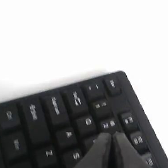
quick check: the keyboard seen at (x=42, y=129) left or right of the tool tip left
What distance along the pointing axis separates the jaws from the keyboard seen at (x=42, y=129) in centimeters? 6.1
